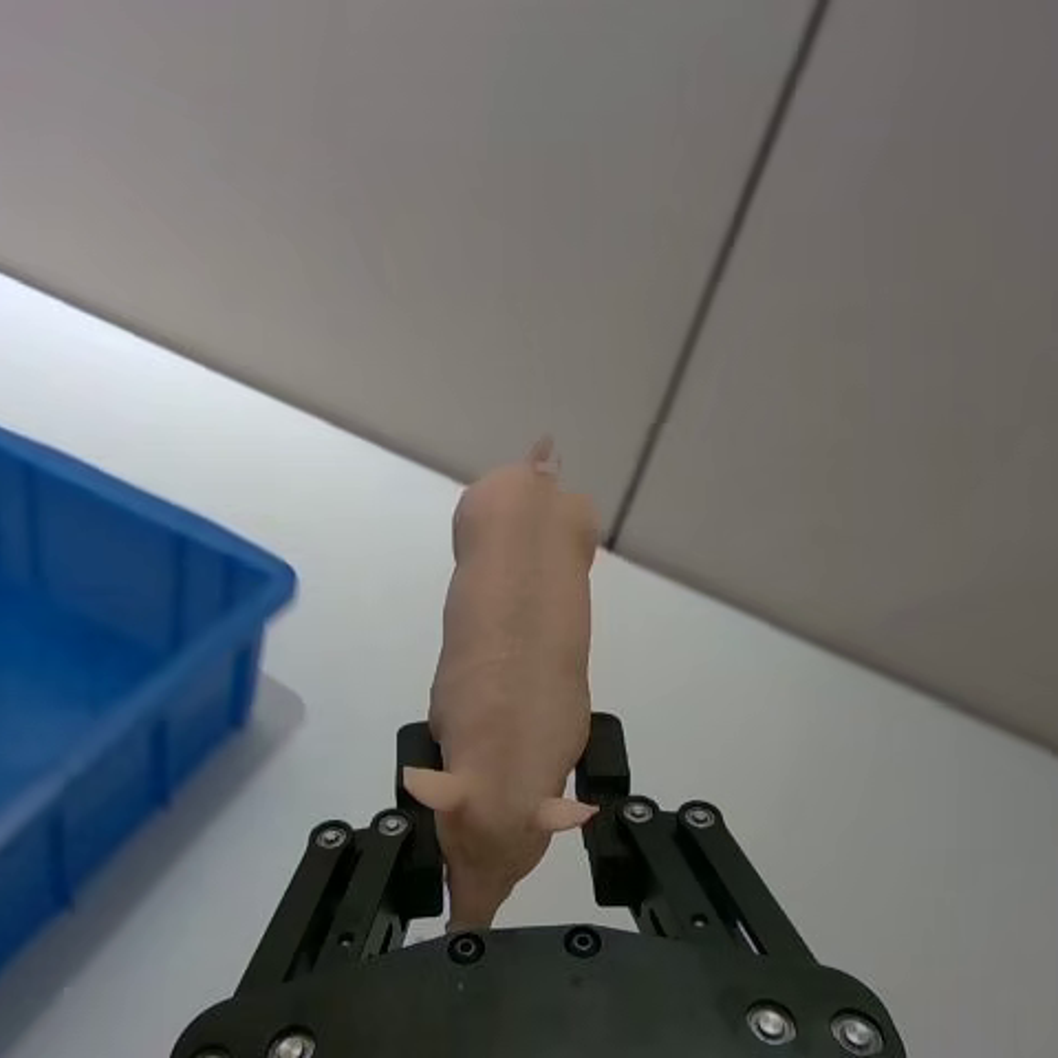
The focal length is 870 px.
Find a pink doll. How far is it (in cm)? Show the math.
Position in the image: (514, 640)
Endpoints: (433, 682), (589, 686)
Size in the image = sqrt((589 - 433)**2 + (686 - 682)**2) = 156 px
True size ~ 2.9 cm
Distance = focal length * true size / size in the image = 870 * 2.9 / 156 = 16.2 cm
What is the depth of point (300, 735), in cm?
36.0
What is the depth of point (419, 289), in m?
0.530
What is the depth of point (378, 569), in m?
0.468
